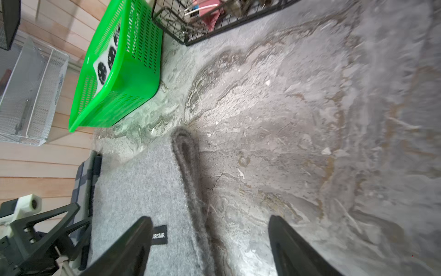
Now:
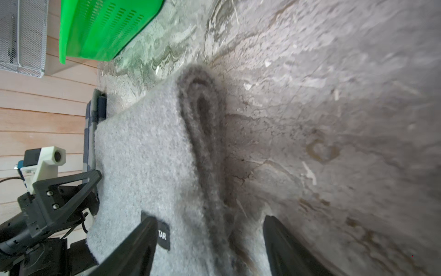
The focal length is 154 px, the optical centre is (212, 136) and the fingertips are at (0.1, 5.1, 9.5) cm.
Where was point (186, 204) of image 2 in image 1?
[177, 203]
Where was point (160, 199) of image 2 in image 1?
[159, 211]
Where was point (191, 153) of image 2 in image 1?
[179, 171]
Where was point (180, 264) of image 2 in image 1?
[175, 248]
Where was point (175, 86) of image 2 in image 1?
[169, 137]
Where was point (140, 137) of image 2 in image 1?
[145, 173]
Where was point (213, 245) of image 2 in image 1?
[195, 225]
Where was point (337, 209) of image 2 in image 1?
[254, 187]
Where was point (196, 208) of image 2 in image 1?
[183, 203]
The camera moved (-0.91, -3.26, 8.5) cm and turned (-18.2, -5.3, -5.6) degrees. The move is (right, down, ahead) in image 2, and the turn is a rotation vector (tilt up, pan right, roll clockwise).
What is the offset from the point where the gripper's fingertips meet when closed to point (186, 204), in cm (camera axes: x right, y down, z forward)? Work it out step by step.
In image 1: (177, 203)
Lens distortion: small
Without the rotation = (177, 203) rotated by (18.2, 5.3, 5.6) degrees = (190, 147)
Shift in y = 147 − 204 = -57 px
Pixels from centre = 147 − 136 = 11 px
Depth = (focal length × move down − pixels from centre × move ahead) ÷ shift = (154 × (-3.26) − 11 × 8.5) ÷ (-57) = (-502.04 − 93.5) ÷ (-57) = -595.54 ÷ (-57) = 10.4 cm
Right of the camera ≈ -1.8 cm
Down from the camera ≈ 4.3 cm
Offset = (right, down, depth) − fingertips = (-1.8, 4.3, 10.4) − (0.1, 5.1, 9.5) = (-1.9, -0.8, 0.9) cm
If I closed now, would that point be between the fingertips? maybe
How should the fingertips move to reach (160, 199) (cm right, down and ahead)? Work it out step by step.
In image 1: (159, 211)
Lens distortion: small, but non-square pixels can throw off triangulation
Depth ≈ 12.9 cm
Right of the camera ≈ -4.4 cm
Down from the camera ≈ 4.9 cm
Offset = (right, down, depth) − fingertips = (-4.4, 4.9, 12.9) − (0.1, 5.1, 9.5) = (-4.5, -0.2, 3.4) cm
If I closed now, would that point be between the fingertips? no
